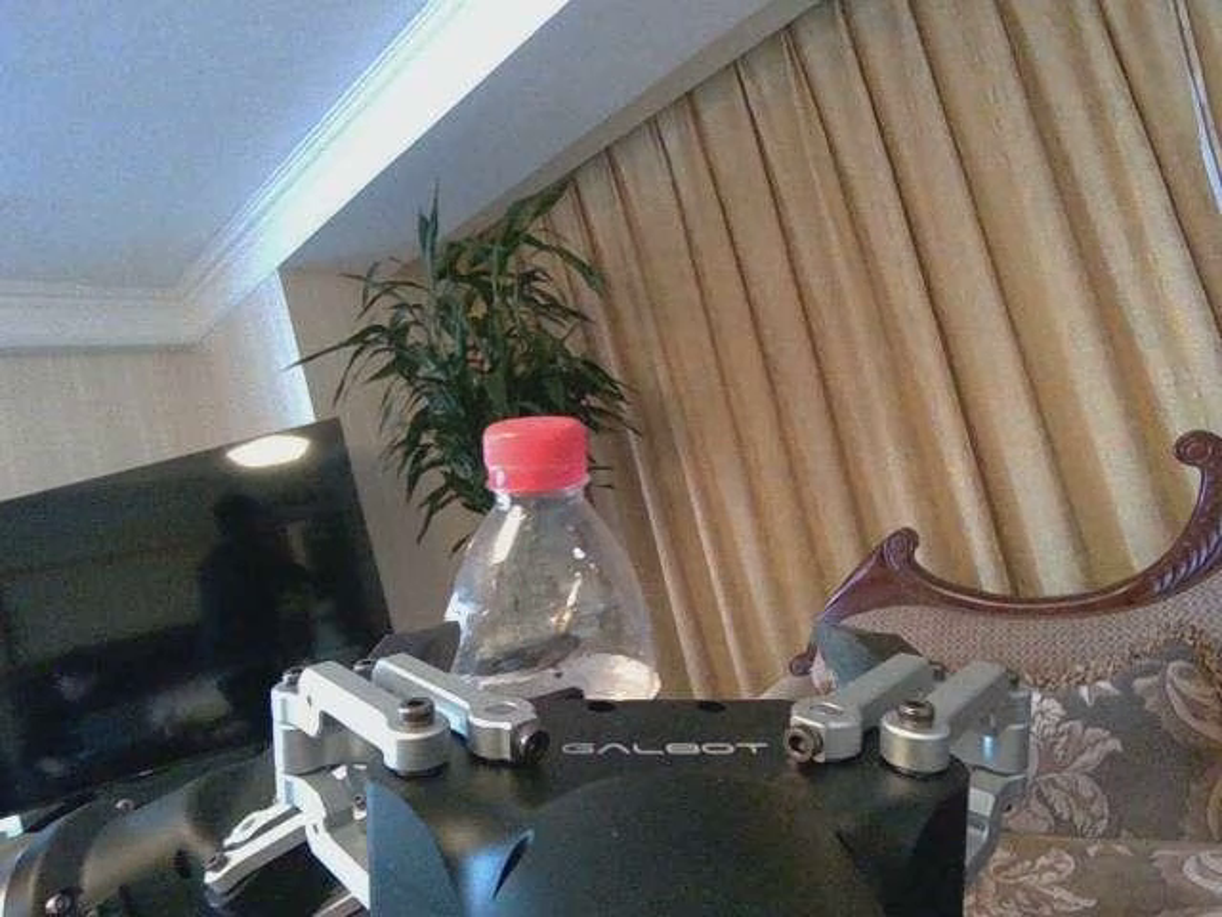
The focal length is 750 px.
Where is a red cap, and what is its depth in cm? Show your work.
Pixel: (531, 453)
Opposite edges: (484, 454), (585, 454)
Apparent span = 585 - 484 = 101 px
Actual span: about 3.0 cm
Depth = focal length * actual span / apparent span = 750 * 3.0 / 101 = 22.3 cm
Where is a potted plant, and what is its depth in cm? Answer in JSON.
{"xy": [464, 335], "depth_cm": 206.0}
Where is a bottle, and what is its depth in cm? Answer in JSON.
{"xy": [548, 612], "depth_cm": 22.7}
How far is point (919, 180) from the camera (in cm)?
199.3
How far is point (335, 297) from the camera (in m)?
2.831
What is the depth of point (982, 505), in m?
1.988
